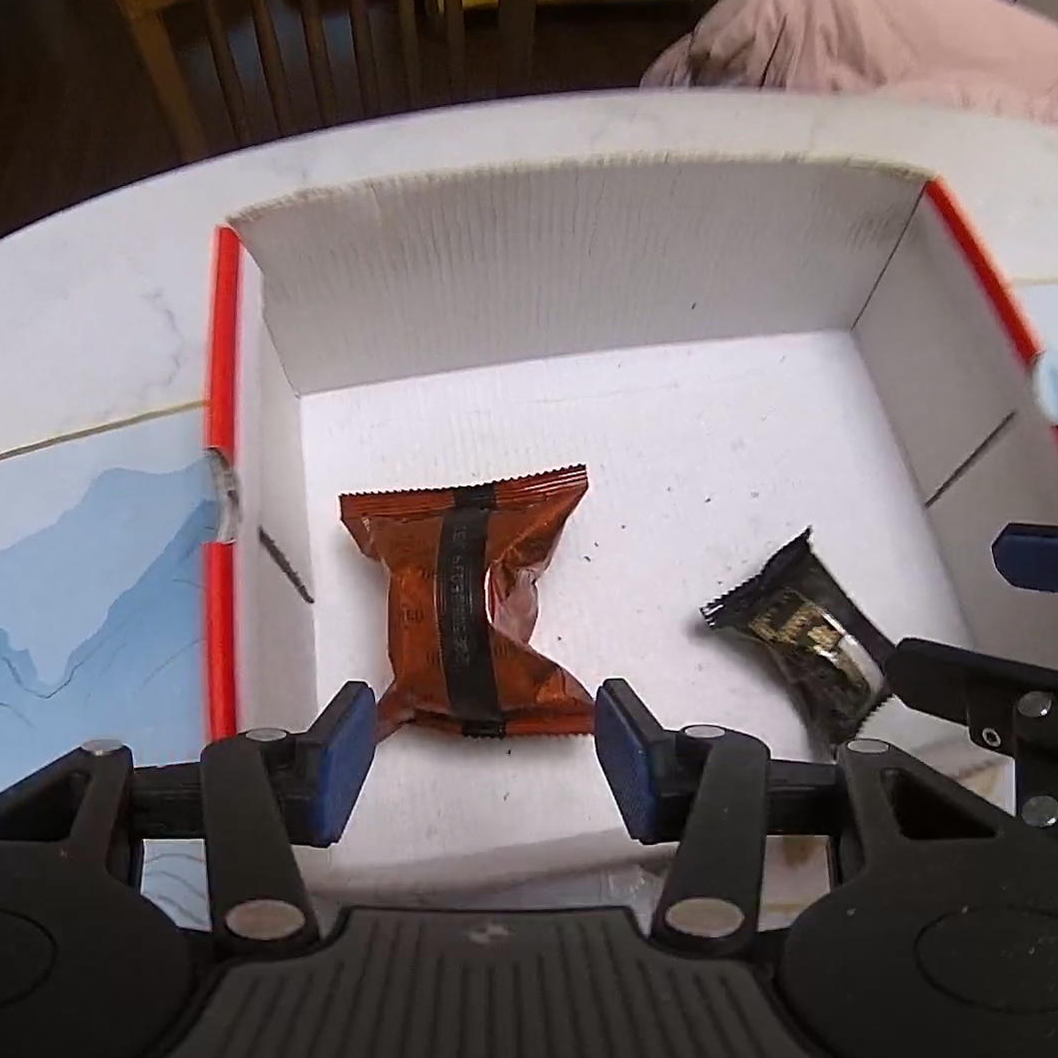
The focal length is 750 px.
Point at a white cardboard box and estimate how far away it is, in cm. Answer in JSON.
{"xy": [764, 351], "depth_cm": 33.2}
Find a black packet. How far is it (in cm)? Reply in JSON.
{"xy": [831, 655], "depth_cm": 24.0}
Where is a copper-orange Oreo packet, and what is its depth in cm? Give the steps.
Position in the image: (463, 555)
Endpoints: (462, 487), (493, 736)
Span in pixels = √((493 − 462)² + (736 − 487)²) = 251 px
Actual span ≈ 8.3 cm
Depth = focal length × actual span ÷ span in pixels = 750 × 8.3 ÷ 251 = 24.8 cm
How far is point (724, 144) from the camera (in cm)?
40.1
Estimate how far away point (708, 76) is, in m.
0.636
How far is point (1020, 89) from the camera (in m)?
0.499
